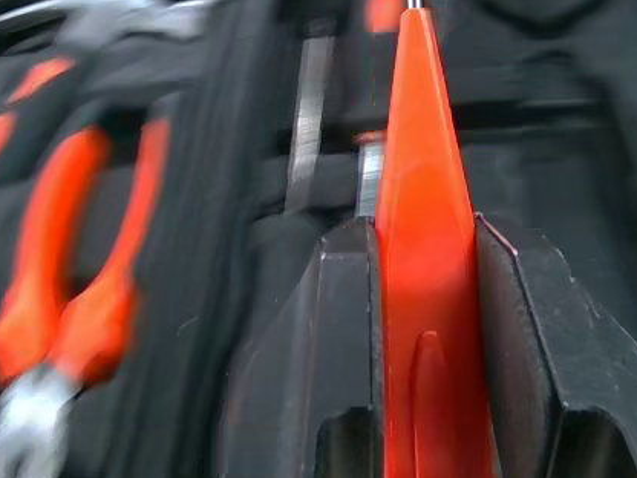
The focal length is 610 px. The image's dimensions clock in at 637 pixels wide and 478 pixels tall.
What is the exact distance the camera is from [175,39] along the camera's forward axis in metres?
0.232

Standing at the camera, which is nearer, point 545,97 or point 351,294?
point 351,294

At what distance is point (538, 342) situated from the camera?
2.47 inches

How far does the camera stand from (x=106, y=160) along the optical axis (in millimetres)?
210

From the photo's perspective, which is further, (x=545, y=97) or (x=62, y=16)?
(x=62, y=16)

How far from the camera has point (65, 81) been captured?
0.228 metres

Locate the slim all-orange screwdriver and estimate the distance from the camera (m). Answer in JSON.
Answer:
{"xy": [423, 296], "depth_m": 0.084}

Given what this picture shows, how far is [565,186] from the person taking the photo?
0.167m

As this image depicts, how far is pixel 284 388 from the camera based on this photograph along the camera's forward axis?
0.062 metres

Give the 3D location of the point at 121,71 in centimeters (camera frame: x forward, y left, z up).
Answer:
(22.5, 7.1, 6.1)

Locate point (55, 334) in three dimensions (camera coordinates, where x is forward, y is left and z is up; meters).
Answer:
(0.171, 0.070, -0.026)

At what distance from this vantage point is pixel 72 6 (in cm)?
25.8

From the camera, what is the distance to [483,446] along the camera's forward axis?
8.0 centimetres

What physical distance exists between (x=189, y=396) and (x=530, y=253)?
0.337 ft

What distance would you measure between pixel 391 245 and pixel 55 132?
0.167m

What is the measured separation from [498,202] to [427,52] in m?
0.071

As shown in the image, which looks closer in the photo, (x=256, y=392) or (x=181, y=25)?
(x=256, y=392)

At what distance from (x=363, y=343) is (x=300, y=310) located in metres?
0.011
